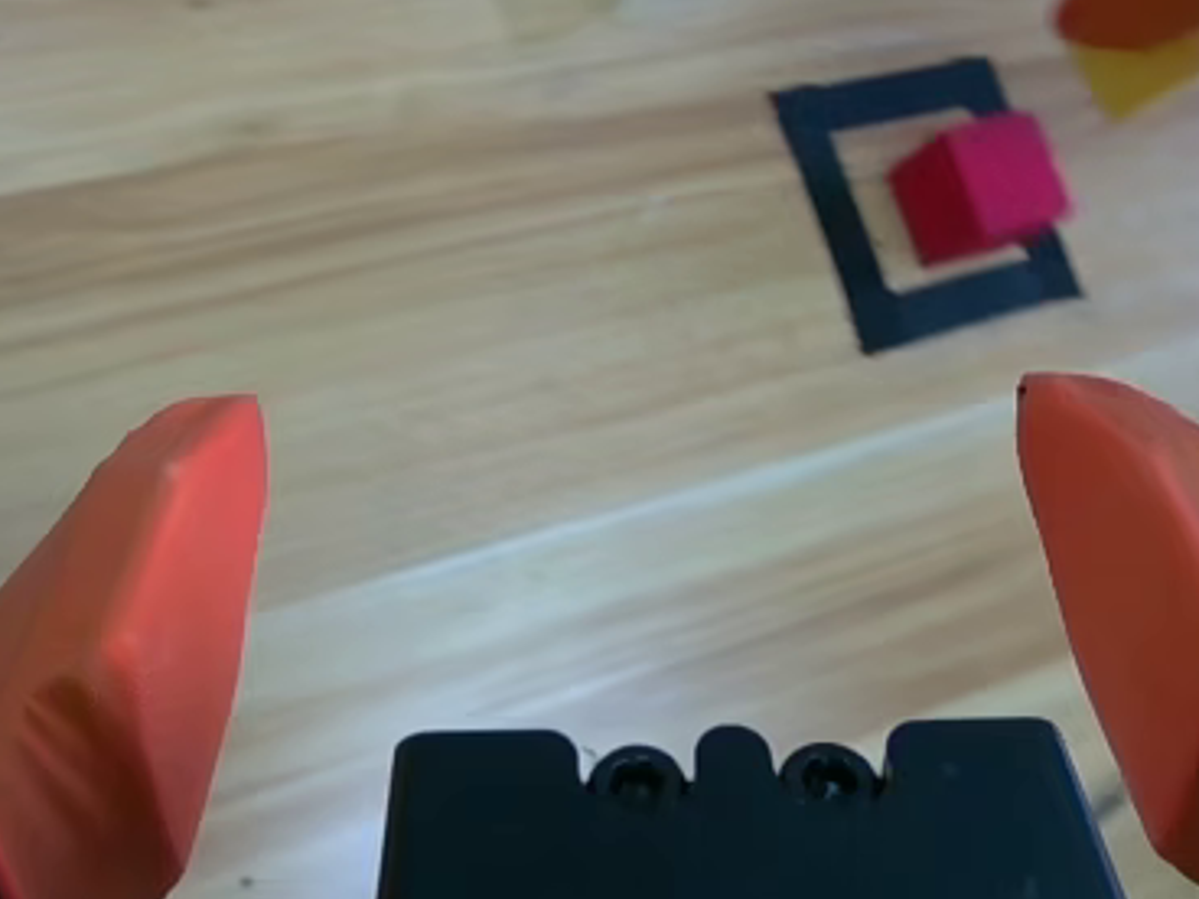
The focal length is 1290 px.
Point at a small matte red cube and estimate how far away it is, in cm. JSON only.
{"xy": [979, 190], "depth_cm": 43.2}
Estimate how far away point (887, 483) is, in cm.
43.7
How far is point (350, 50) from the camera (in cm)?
42.4
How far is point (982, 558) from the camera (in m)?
0.44
